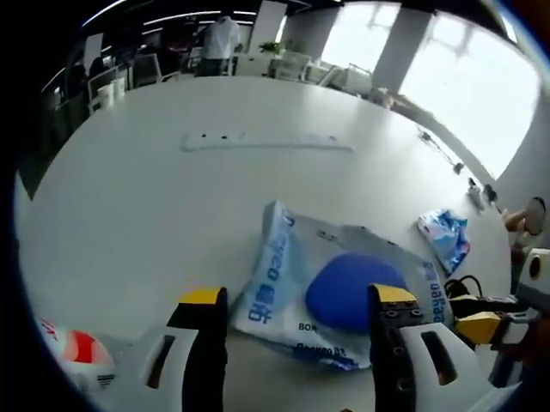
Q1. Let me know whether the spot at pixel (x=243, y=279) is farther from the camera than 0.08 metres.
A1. Yes

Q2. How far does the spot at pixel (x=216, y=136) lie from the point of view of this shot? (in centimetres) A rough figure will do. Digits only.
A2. 25

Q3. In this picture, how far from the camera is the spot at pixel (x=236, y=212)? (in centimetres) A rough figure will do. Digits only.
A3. 17

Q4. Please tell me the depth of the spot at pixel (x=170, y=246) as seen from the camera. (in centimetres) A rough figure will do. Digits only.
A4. 13

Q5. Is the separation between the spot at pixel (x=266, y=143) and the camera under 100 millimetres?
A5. No

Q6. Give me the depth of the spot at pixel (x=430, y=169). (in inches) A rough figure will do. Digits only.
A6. 17

